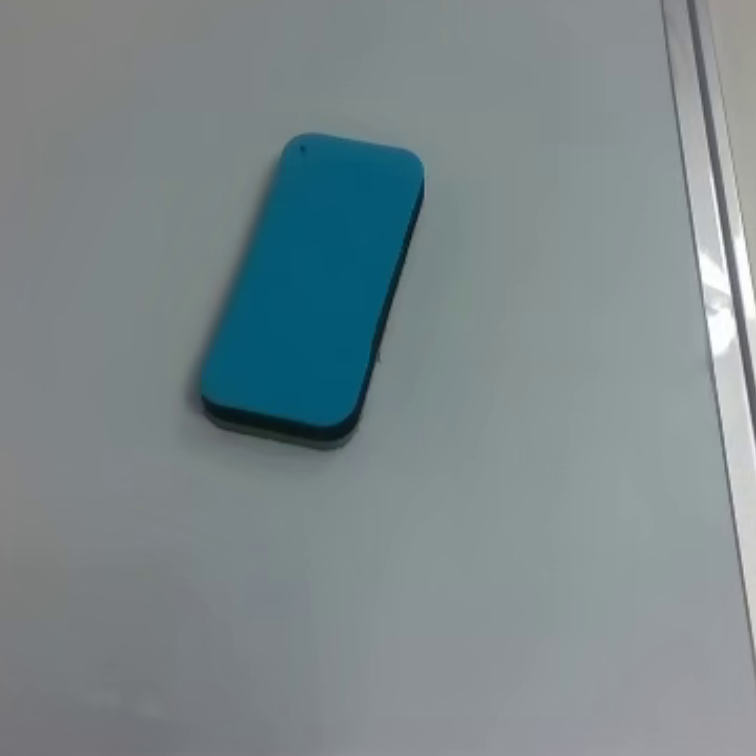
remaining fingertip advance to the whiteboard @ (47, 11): 40 centimetres
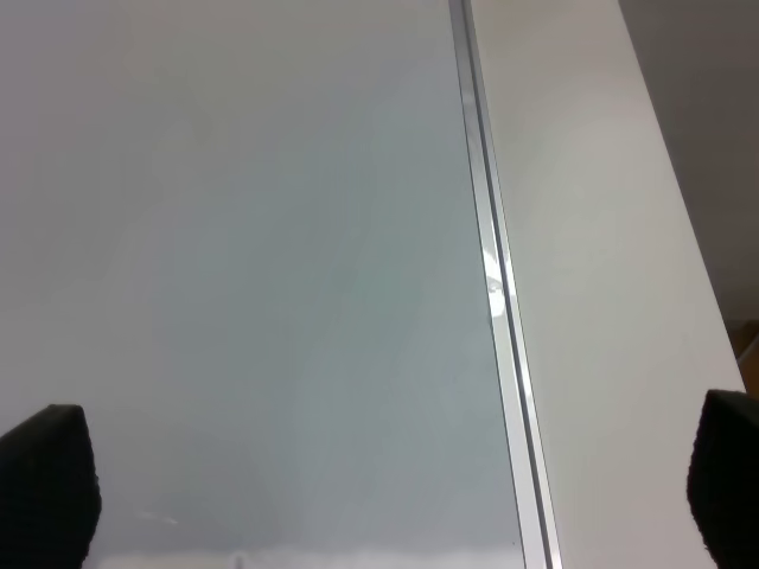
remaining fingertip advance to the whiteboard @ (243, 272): 30 centimetres
